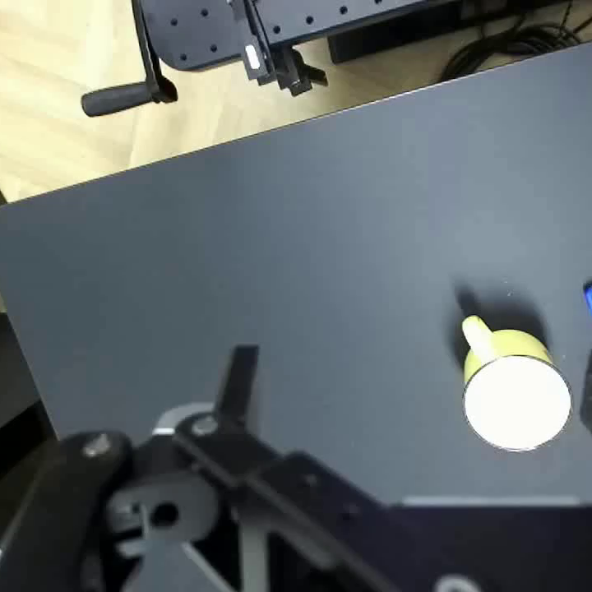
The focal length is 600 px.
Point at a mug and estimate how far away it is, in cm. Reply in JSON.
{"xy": [515, 390], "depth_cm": 53.6}
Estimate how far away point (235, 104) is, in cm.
137.5
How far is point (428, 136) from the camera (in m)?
0.575
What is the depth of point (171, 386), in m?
0.719
